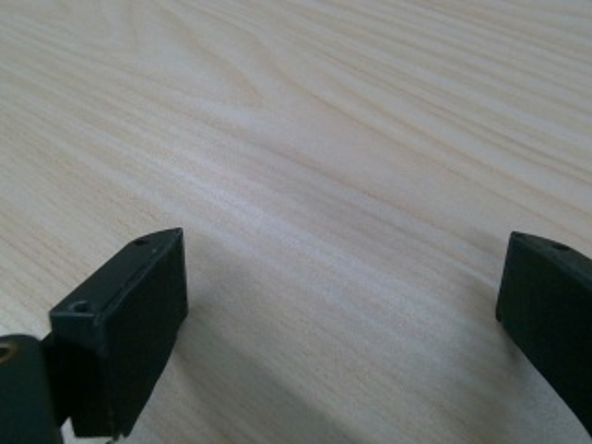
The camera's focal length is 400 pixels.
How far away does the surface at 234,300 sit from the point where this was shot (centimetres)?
Somewhere near 10 centimetres.
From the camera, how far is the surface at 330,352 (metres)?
Around 0.10 metres.
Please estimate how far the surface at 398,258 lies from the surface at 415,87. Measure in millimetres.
I get 67 millimetres.
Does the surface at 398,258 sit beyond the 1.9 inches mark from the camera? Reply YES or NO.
YES.
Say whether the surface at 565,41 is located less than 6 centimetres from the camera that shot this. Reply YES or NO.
NO.
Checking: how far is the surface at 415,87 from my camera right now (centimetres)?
I'd estimate 14 centimetres.
